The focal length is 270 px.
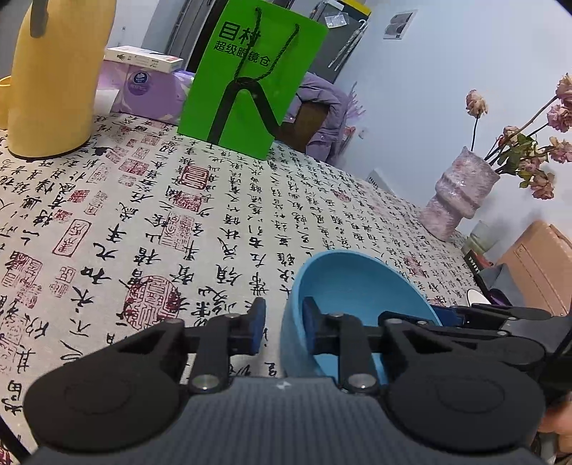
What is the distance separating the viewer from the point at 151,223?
24.8 centimetres

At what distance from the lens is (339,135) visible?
1.169 meters

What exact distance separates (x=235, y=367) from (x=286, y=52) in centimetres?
44.4

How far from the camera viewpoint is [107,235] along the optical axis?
0.209 meters

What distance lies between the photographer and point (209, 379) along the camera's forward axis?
0.196 feet

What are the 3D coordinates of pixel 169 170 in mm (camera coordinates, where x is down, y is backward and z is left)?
(-91, -330, 156)

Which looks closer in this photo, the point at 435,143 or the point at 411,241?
the point at 411,241

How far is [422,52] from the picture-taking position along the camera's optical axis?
131.6 centimetres

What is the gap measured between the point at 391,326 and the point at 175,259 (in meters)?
0.197

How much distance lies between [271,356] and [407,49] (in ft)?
7.182

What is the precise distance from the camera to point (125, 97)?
0.382 metres

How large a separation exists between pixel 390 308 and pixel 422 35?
2.086m

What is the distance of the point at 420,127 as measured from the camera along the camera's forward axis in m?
1.290

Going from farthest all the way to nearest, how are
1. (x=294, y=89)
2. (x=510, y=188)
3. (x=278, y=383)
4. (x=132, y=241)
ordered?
(x=510, y=188)
(x=294, y=89)
(x=132, y=241)
(x=278, y=383)

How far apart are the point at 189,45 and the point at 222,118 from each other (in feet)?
14.068

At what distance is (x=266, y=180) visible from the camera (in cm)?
42.8

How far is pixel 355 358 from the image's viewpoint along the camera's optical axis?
7.2 cm

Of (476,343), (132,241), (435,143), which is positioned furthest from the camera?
(435,143)

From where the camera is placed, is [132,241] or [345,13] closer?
[132,241]

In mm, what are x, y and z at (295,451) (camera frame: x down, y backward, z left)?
(40, -38, -2)

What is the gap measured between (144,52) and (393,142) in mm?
1510

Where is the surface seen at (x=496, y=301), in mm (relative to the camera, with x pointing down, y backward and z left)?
(146, -455, -482)
